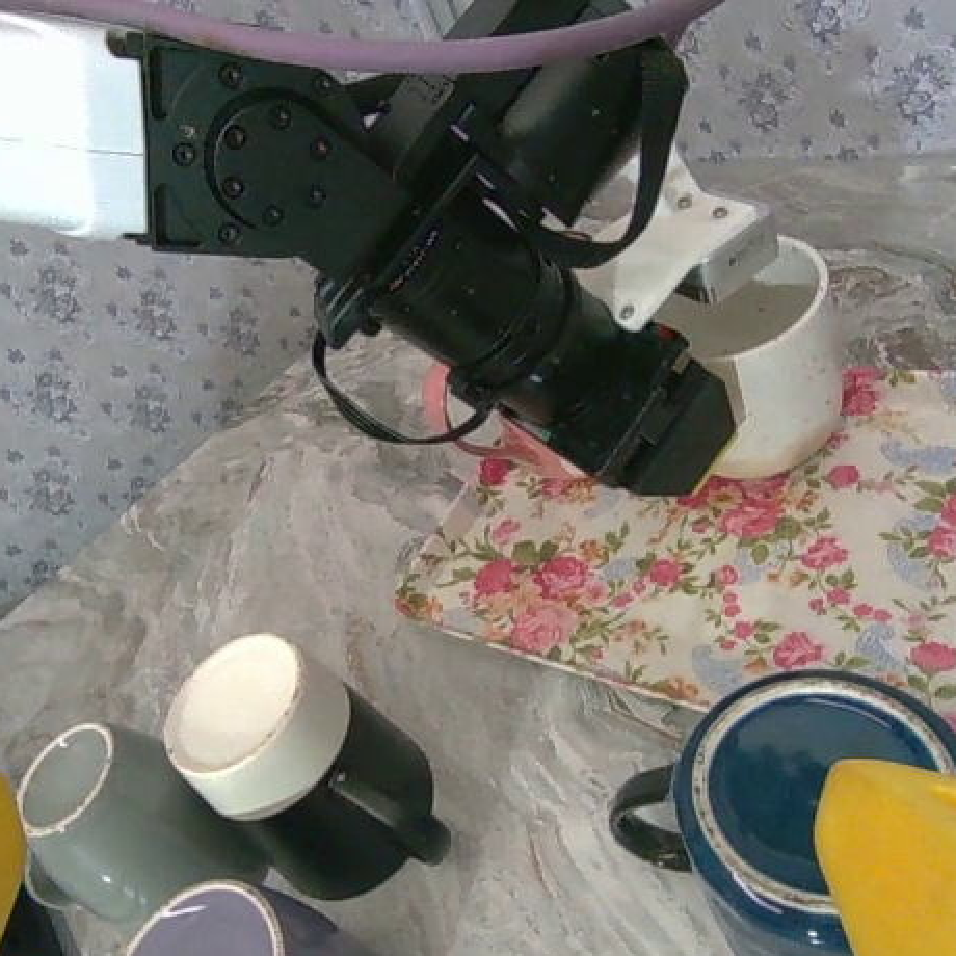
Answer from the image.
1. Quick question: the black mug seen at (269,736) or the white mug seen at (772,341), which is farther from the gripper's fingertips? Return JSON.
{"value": "white mug"}
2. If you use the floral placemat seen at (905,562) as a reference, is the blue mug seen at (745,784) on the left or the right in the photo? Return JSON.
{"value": "left"}
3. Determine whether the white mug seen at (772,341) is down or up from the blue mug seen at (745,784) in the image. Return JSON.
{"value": "up"}
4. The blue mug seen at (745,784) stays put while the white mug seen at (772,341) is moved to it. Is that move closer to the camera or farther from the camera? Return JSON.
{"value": "closer"}
